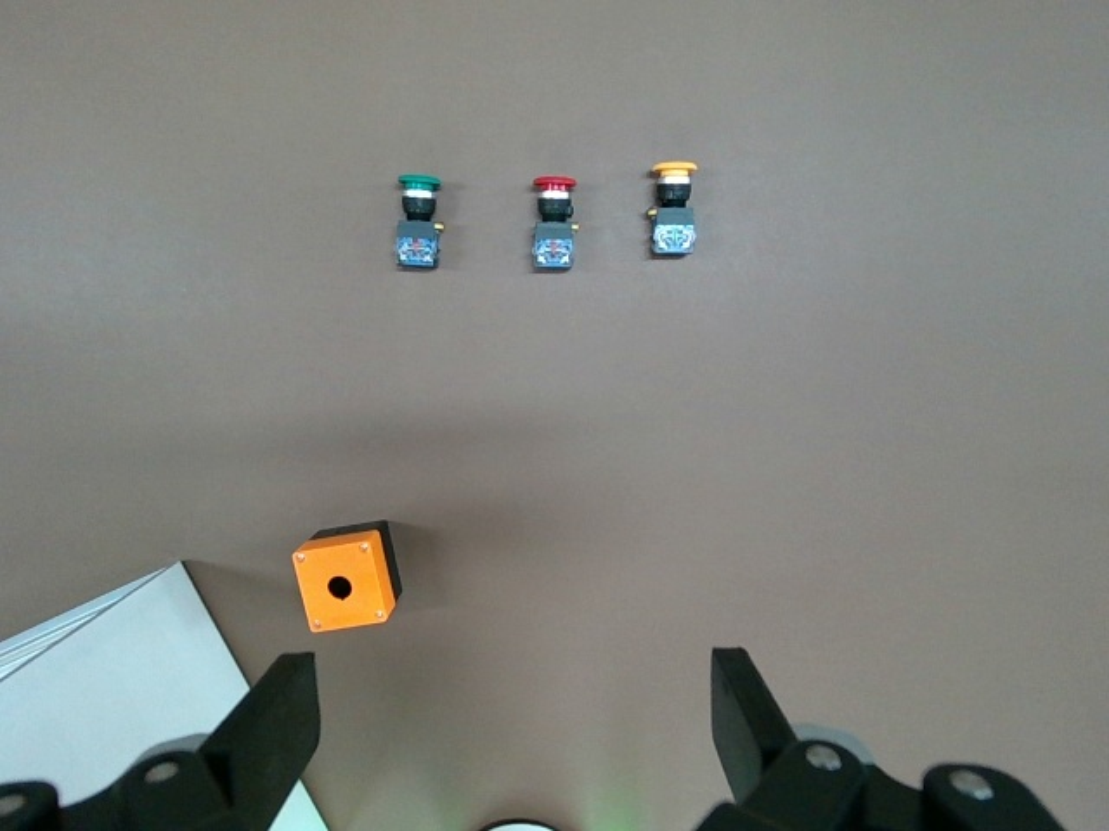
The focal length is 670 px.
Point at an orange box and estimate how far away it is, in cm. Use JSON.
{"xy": [349, 579], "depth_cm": 59.8}
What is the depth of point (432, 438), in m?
0.64
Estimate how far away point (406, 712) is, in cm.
68.9
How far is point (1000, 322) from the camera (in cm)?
61.9
